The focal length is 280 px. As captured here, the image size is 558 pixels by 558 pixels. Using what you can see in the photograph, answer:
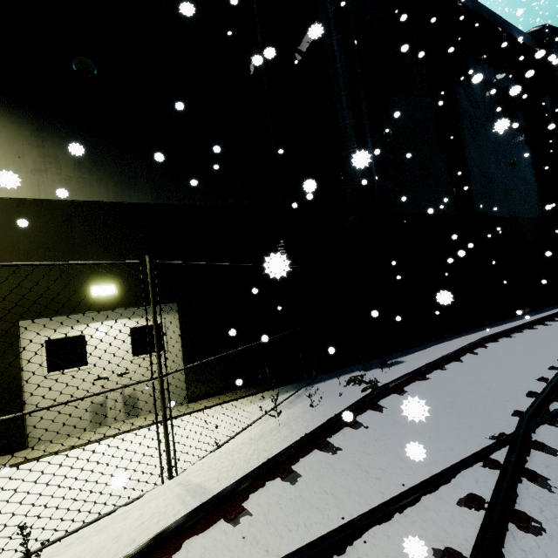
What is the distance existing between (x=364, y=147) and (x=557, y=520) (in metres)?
7.80

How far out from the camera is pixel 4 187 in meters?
5.67

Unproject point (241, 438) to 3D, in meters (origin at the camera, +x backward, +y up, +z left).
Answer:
(-4.57, -2.62, 0.61)

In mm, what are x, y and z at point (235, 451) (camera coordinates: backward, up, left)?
(-4113, -2539, 636)

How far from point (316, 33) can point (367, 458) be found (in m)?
4.72

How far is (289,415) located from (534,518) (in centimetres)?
344

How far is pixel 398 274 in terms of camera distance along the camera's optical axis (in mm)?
10625

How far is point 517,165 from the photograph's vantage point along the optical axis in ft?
52.9

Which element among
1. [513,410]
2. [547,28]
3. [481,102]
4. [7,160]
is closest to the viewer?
[513,410]

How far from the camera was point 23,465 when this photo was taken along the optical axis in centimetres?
495

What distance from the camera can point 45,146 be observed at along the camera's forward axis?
6.06m

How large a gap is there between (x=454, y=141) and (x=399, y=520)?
1533cm

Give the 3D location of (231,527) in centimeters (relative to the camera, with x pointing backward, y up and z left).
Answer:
(-268, -239, 46)

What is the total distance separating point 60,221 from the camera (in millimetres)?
6031

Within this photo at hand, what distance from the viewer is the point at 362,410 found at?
469cm

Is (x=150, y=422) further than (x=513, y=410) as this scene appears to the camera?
Yes

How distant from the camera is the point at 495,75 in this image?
16.1m

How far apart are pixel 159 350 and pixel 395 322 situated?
8.76 metres

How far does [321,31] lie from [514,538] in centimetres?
468

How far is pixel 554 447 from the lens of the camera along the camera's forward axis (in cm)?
320

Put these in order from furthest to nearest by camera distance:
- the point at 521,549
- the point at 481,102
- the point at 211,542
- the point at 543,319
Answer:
the point at 481,102 > the point at 543,319 > the point at 211,542 > the point at 521,549

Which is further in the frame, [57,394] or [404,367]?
[404,367]

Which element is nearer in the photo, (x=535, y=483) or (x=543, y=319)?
(x=535, y=483)
